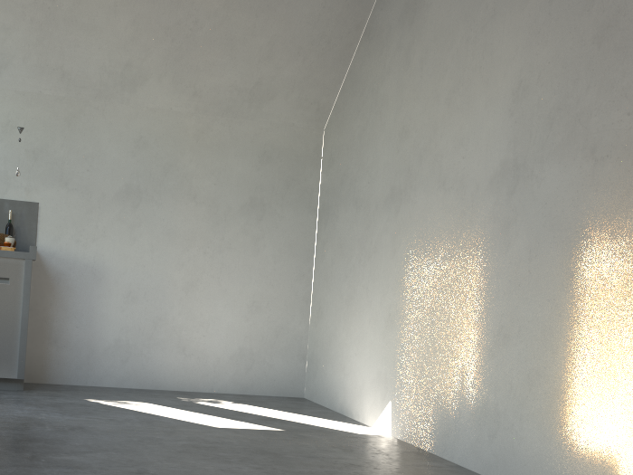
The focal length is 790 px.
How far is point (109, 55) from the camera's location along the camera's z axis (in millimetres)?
6171

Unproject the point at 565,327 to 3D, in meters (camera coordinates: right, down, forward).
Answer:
(1.14, 0.43, 3.94)

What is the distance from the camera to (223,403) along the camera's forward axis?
6.12 meters

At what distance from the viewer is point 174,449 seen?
4160mm

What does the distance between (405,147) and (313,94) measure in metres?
1.47

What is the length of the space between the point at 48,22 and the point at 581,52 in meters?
3.77

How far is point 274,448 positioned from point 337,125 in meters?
3.20

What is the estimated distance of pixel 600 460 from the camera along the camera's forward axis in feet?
11.9

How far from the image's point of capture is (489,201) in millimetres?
4640

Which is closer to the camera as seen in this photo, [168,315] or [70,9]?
[70,9]

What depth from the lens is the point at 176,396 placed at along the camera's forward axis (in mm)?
6201

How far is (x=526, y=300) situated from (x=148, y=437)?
7.14 feet

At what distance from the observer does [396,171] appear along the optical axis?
5741 mm

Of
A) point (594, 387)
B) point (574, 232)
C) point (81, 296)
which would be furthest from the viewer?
point (81, 296)

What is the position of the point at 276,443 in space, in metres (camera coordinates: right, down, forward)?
(-0.25, 1.22, 4.65)

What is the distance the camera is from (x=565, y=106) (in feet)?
13.6

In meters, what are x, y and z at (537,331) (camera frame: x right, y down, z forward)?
(1.07, 0.47, 4.12)

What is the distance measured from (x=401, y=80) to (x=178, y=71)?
5.92 ft

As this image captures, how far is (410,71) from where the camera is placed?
18.7ft

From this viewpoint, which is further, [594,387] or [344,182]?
[344,182]

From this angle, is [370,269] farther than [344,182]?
No

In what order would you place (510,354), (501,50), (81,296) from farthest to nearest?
(81,296), (501,50), (510,354)

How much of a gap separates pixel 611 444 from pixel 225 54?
4.15 metres
